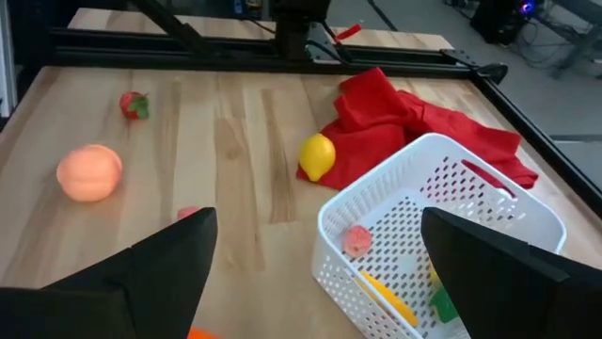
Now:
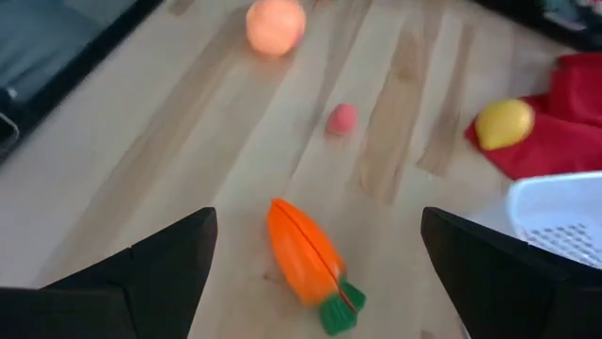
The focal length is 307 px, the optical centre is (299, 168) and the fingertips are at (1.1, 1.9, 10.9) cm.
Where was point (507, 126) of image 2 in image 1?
[318, 157]
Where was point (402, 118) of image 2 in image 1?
[242, 190]
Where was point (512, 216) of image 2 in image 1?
[327, 237]
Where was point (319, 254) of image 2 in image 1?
out of view
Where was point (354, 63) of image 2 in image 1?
[183, 166]
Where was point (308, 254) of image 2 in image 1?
out of view
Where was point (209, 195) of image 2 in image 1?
out of view
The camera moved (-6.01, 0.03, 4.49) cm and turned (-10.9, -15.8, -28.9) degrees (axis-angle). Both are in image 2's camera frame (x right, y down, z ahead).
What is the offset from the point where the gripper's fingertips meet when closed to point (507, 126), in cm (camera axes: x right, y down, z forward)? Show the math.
Same point in image 1: (318, 157)
Lens distortion: small
With the camera's turn undone = (318, 157) rotated by (10.9, 15.8, 28.9) degrees = (423, 131)
Disparity in x = 423 - 507 = -84 px
Pixels from centre = 423 - 299 = 124 px
Depth = (focal length * move right - pixels from centre * move ahead) / disparity = (307 * (-6.01) - 124 * 4.49) / (-84) = (-1845.07 - 556.76) / (-84) = -2401.83 / (-84) = 28.6 cm
Right of the camera: about 19.6 cm
Down from the camera: about -4.0 cm
Offset = (right, down, depth) - fingertips = (19.6, -4.0, 28.6) - (1.1, 1.9, 10.9) = (18.5, -5.9, 17.7) cm
Between the fingers? no
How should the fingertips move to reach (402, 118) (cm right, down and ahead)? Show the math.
Same point in image 1: (242, 190)
Lens distortion: small
With the camera's turn undone = (242, 190) rotated by (10.9, 15.8, 28.9) degrees = (335, 124)
Disparity in x = 335 - 402 = -67 px
Pixels from centre = 335 - 299 = 36 px
Depth = (focal length * move right - pixels from centre * move ahead) / disparity = (307 * (-6.01) - 36 * 4.49) / (-67) = (-1845.07 - 161.64) / (-67) = -2006.71 / (-67) = 30.0 cm
Right of the camera = (x - centre x) * depth / focal length = (402 - 299) * 30.0 / 307 = 10.1 cm
Down from the camera = (y - centre y) * depth / focal length = (118 - 168) * 30.0 / 307 = -4.9 cm
Offset = (right, down, depth) - fingertips = (10.1, -4.9, 30.0) - (1.1, 1.9, 10.9) = (9.0, -6.8, 19.1) cm
Between the fingers? no
